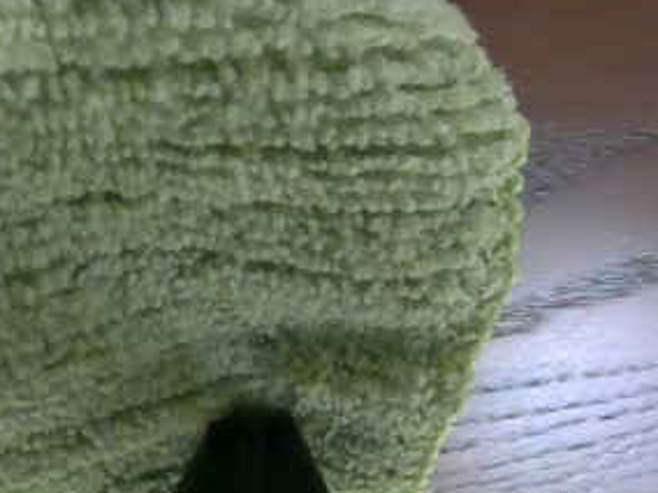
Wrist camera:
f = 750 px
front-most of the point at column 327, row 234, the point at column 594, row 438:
The point at column 327, row 234
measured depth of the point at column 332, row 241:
8.5 cm
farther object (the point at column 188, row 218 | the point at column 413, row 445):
The point at column 413, row 445
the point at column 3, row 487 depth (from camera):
8.4 cm
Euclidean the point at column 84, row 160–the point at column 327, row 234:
2.8 cm
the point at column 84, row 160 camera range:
7.1 cm
